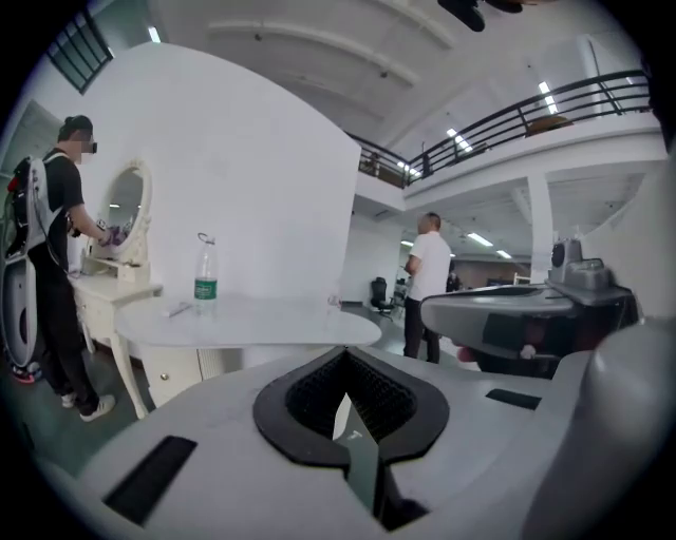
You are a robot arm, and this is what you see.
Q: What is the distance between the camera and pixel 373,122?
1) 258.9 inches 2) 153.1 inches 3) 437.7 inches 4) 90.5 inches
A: 2
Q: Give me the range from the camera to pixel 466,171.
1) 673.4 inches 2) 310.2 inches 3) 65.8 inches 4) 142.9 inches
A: 3
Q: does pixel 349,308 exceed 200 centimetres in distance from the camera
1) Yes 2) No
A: 1
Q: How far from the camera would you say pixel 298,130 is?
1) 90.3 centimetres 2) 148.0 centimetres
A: 1
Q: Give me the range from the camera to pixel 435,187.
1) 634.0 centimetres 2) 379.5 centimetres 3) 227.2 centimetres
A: 3
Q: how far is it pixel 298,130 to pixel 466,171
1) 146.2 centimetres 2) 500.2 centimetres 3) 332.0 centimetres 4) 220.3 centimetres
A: 4
